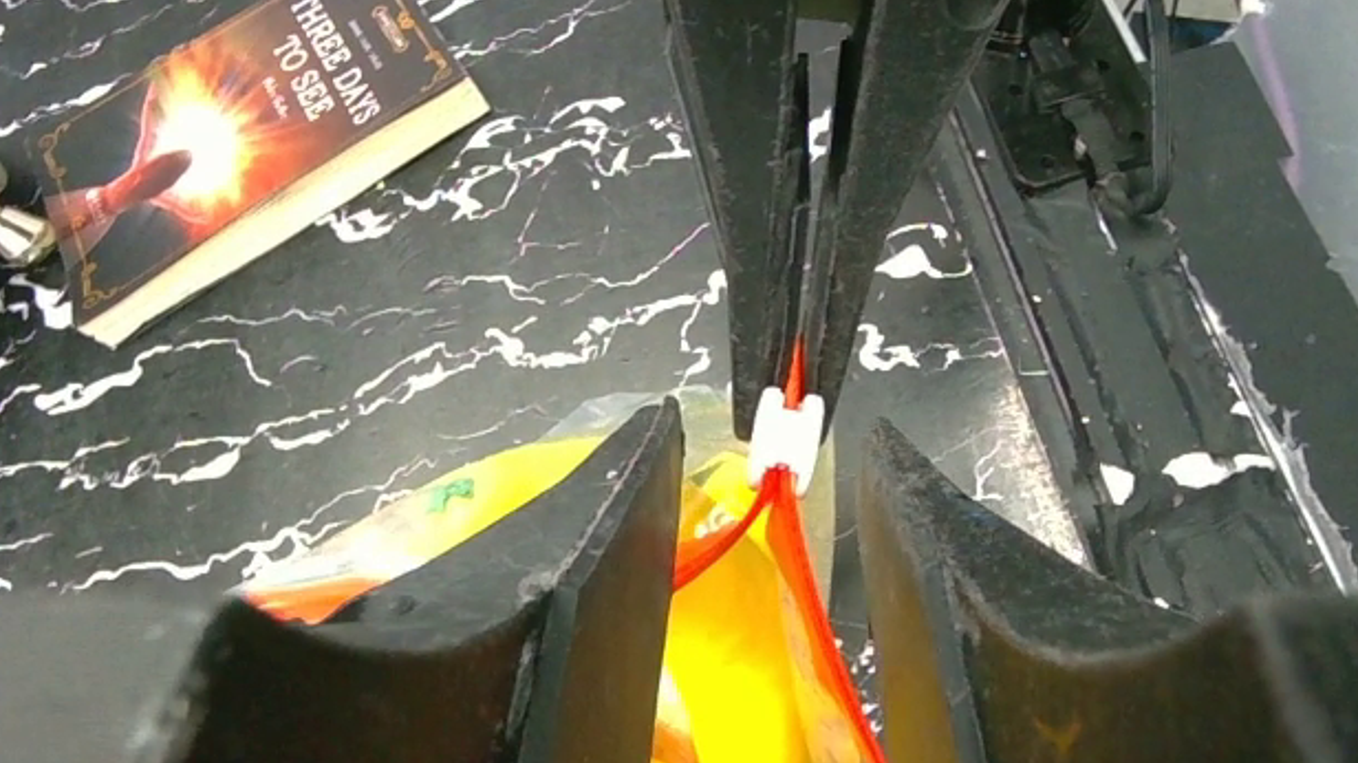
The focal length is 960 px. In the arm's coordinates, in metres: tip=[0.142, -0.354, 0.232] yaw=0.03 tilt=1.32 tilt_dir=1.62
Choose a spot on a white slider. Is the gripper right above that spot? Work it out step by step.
White slider: pixel (785, 428)
Going straight down, the gripper lands at: (765, 442)
Offset right in the image ≈ 0.004 m
Offset up in the image ≈ -0.001 m
Image right, in the arm's axes = (cos(yaw), sin(yaw)) = (cos(0.03), sin(0.03)) = (1.000, 0.030)
Image up, in the arm's axes = (-sin(yaw), cos(yaw)) = (-0.030, 1.000)
Move = offset right · image right + offset up · image up = 0.004 · (1.000, 0.030) + (-0.001) · (-0.030, 1.000) = (0.004, -0.001) m
New position = tip + move = (0.142, -0.354) + (0.004, -0.001) = (0.146, -0.355) m
Distance to move = √(0.004² + (-0.001)²) = 0.004 m
Lined up (within 0.02 m)? 0.004 < 0.02, so yes
